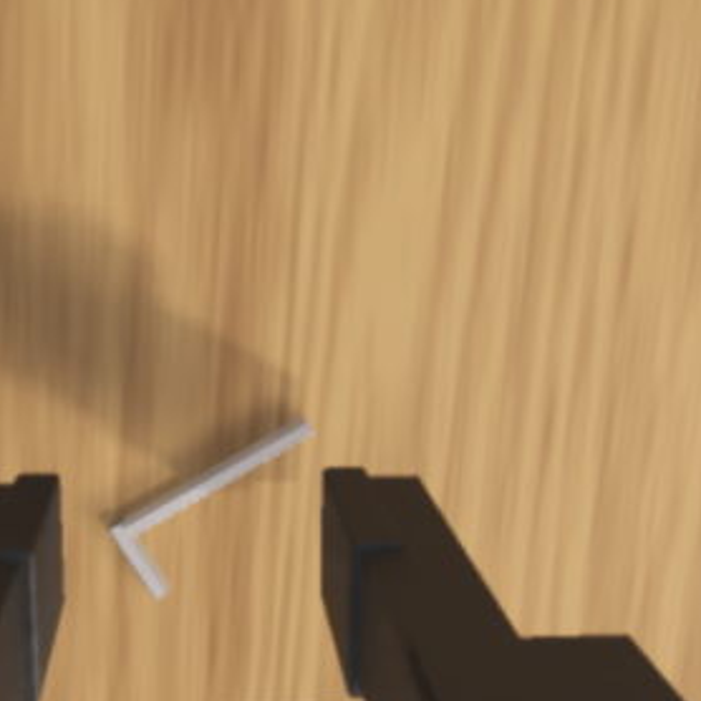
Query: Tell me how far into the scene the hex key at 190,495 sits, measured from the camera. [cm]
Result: ~16.2 cm
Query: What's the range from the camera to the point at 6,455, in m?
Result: ~0.158 m
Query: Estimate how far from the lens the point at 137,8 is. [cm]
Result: ~14.0 cm
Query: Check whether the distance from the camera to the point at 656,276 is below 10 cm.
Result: no
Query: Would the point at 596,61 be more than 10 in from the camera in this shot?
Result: no
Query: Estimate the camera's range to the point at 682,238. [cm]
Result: ~16.6 cm
